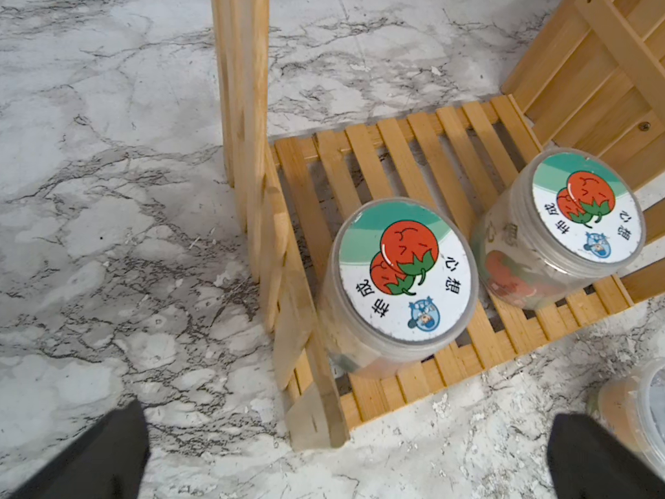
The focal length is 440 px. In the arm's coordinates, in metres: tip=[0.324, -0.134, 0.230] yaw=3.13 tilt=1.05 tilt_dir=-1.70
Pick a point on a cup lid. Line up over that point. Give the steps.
Cup lid: at (402, 254)
Going straight down, the gripper lands at: (280, 464)
Offset right in the picture ~ 0.053 m
Offset up in the picture ~ 0.090 m
Picture right, in the arm's axes = (cos(yaw), sin(yaw)) = (cos(3.13), sin(3.13)) = (-1.000, 0.012)
Picture up, in the arm's axes = (-sin(yaw), cos(yaw)) = (-0.012, -1.000)
Move = offset right * picture right + offset up * picture up = 0.053 * (-1.000, 0.012) + 0.090 * (-0.012, -1.000) = (-0.054, -0.089) m
New position = tip + move = (0.324, -0.134) + (-0.054, -0.089) = (0.270, -0.223) m
Distance to move = sqrt((-0.054)**2 + (-0.089)**2) = 0.104 m
Lined up before the move (within 0.02 m)? 0.104 >= 0.02, so no
